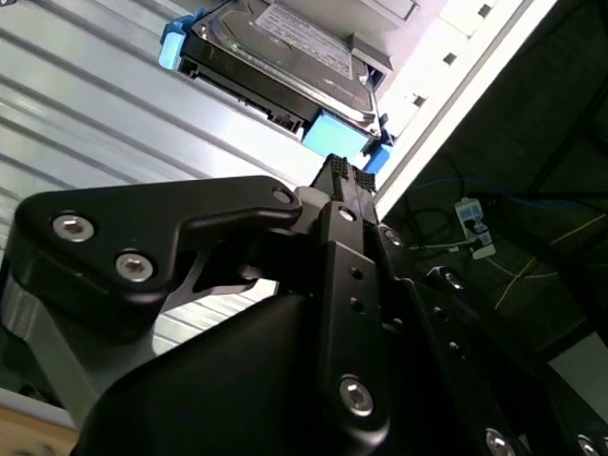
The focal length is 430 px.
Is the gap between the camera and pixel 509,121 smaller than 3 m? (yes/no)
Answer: yes
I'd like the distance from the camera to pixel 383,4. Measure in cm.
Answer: 29.4 cm from the camera.
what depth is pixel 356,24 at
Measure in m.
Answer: Estimated at 0.308 m.
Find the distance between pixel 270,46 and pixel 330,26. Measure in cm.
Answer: Roughly 12.4 cm.
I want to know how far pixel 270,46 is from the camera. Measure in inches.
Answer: About 8.2 in.
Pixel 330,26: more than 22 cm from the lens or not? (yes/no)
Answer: yes
